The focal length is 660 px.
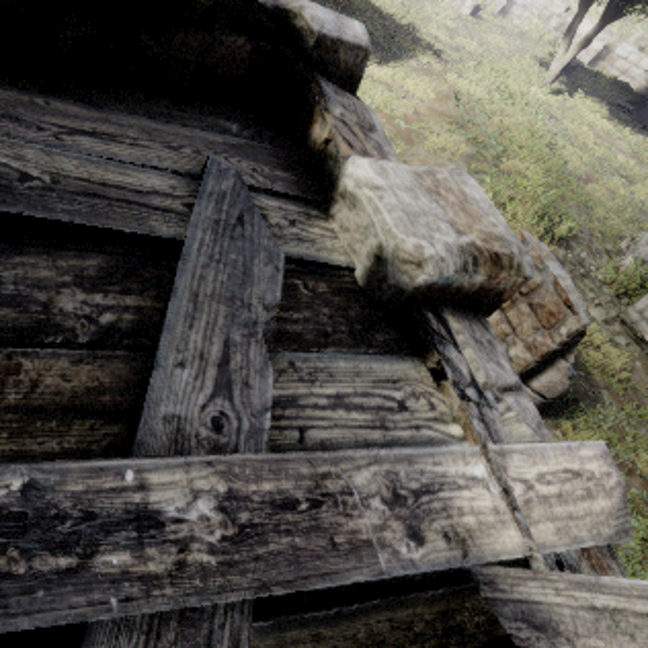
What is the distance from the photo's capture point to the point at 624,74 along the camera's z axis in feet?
104

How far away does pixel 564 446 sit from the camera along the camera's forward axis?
2.72 metres

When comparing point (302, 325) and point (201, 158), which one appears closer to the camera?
point (302, 325)

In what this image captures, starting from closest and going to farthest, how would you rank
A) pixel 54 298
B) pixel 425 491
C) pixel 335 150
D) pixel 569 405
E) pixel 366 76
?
pixel 54 298
pixel 425 491
pixel 335 150
pixel 569 405
pixel 366 76

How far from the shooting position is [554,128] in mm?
21326

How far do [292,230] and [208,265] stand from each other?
0.57 m

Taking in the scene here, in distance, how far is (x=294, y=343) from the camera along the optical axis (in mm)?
2319

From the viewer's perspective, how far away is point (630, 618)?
7.08ft

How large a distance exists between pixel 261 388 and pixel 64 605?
0.86 metres

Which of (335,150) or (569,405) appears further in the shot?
(569,405)

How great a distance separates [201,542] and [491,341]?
5.93 feet

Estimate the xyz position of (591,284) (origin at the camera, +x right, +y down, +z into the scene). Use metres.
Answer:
(4.47, -0.72, 12.43)

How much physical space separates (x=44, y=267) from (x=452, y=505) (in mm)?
1472

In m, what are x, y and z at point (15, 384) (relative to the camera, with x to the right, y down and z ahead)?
(-0.83, 0.16, 1.64)

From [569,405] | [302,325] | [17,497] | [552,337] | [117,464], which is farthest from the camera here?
[569,405]

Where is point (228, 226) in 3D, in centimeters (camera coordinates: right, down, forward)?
(-36, -36, 238)

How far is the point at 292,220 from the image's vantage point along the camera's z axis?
2716 millimetres

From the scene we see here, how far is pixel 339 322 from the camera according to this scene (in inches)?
99.2

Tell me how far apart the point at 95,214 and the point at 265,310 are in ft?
2.13

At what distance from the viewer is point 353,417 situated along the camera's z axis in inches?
87.6

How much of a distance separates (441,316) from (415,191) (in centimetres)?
53

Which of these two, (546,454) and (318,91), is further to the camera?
(318,91)

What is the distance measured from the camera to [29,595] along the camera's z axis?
127cm
